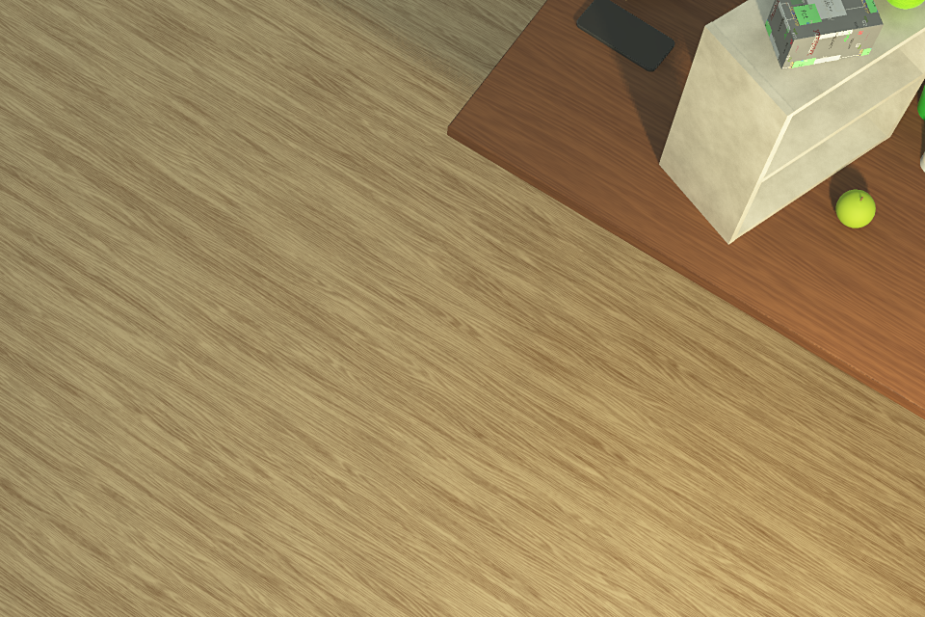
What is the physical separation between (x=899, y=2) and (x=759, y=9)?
0.189 metres

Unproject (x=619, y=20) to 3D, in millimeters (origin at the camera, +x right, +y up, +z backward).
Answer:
(262, 481, -2546)

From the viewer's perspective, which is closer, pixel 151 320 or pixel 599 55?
pixel 599 55

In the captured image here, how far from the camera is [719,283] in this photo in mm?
2361

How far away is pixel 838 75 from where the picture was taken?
207.5 cm

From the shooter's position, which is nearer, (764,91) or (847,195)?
(764,91)

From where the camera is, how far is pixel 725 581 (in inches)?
115.26

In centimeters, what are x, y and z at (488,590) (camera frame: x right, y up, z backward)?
(4.9, -53.6, -289.8)

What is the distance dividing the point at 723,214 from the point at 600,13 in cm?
43.7

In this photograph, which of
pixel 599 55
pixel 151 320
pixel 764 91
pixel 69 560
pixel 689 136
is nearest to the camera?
pixel 764 91

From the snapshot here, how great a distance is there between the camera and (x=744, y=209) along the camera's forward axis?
228.5 centimetres

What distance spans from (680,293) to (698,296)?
0.120 ft

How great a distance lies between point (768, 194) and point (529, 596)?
0.943 metres

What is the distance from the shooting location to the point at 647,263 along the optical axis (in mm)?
3202

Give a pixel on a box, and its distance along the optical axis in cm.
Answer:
(822,30), 201.8 cm

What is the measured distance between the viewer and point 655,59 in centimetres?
251.8

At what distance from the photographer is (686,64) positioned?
252.6cm

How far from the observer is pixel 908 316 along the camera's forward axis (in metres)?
2.354
